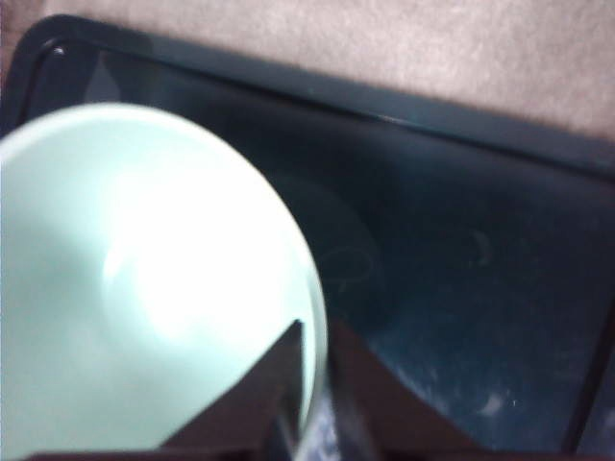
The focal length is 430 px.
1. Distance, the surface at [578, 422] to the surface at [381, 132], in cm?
~11.2 cm.
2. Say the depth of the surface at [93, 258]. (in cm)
~15.5 cm.
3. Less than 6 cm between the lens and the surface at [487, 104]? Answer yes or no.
No.
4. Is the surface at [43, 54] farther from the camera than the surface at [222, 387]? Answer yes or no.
Yes.
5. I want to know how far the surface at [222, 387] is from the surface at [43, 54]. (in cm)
~16.2 cm.
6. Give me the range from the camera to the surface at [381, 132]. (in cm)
~15.2 cm.
